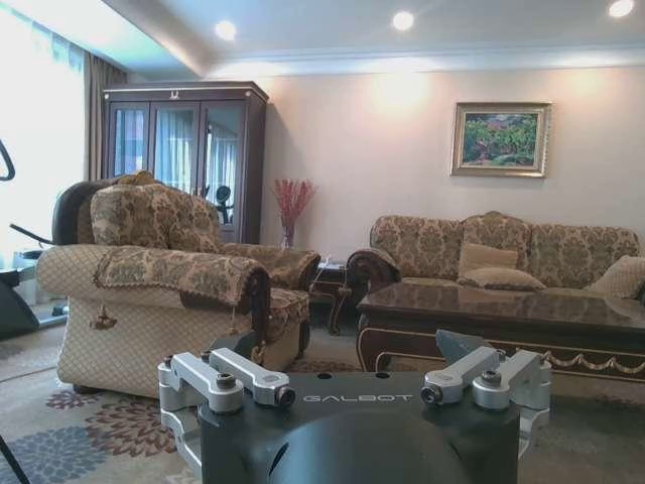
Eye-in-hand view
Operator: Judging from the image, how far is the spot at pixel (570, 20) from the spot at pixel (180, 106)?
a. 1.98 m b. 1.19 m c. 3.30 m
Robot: c
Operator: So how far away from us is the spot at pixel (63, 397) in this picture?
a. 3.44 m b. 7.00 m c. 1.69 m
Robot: c
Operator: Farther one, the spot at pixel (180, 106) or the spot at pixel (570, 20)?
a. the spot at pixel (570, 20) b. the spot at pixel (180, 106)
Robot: b
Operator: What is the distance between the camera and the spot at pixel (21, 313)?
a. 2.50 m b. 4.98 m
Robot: a
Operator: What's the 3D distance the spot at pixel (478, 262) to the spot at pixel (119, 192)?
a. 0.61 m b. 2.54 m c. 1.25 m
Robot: b
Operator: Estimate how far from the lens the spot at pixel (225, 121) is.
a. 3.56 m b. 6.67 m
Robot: a
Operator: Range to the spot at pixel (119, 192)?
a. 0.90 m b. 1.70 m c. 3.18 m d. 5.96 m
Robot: b
